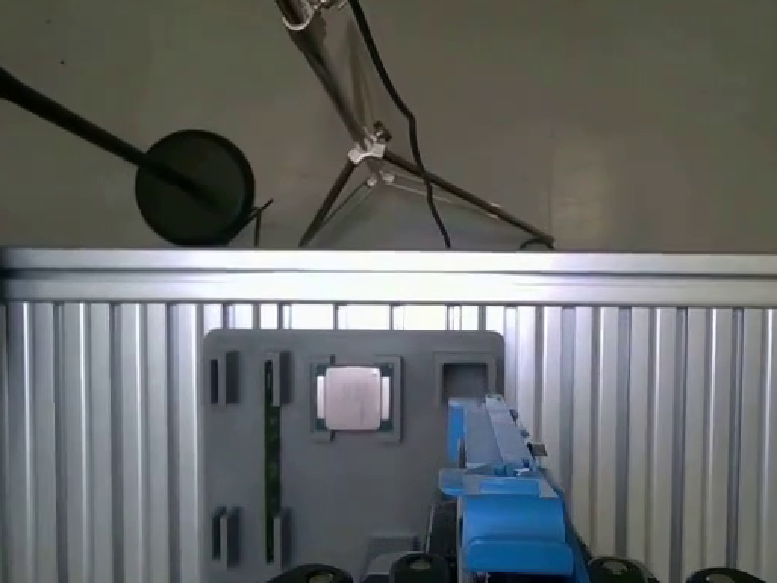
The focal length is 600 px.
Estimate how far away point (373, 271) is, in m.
0.416
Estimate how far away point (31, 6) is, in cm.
120.9
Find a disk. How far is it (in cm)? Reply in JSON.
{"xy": [512, 535], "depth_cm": 11.5}
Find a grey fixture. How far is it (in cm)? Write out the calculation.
Position in the image: (415, 483)
Edge pixels: (352, 330), (352, 574)
Span in pixels = 574 - 330 = 244 px
True span: about 16.7 cm
Depth = focal length * true span / span in pixels = 600 * 16.7 / 244 = 41.1 cm
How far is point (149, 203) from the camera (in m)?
1.161
